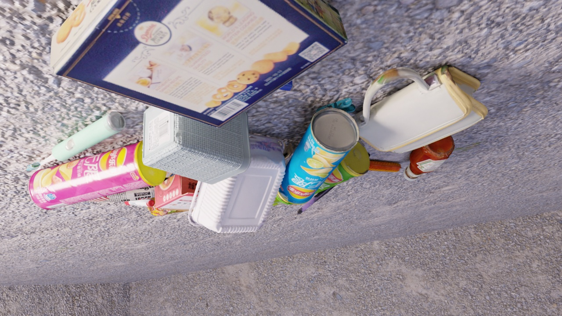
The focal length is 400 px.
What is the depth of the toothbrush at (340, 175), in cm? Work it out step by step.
Edges: (360, 144), (299, 214)
Actual span across the view ≈ 18.7 cm
Apparent span = √((360 - 299)² + (214 - 144)²) = 93 px
Depth = focal length × actual span / apparent span = 400 × 18.7 / 93 = 80.4 cm
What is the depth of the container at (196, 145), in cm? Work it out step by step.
Edges: (143, 144), (249, 144)
Actual span across the view ≈ 13.7 cm
Apparent span = 249 - 143 = 106 px
Depth = focal length × actual span / apparent span = 400 × 13.7 / 106 = 51.7 cm
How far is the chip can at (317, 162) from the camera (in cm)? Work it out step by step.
Edges: (342, 110), (291, 203)
Actual span across the view ≈ 16.8 cm
Apparent span = √((342 - 291)² + (203 - 110)²) = 106 px
Depth = focal length × actual span / apparent span = 400 × 16.8 / 106 = 63.4 cm
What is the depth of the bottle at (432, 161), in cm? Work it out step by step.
Edges: (405, 168), (454, 146)
Actual span across the view ≈ 10.7 cm
Apparent span = √((454 - 405)² + (168 - 146)²) = 54 px
Depth = focal length × actual span / apparent span = 400 × 10.7 / 54 = 79.3 cm
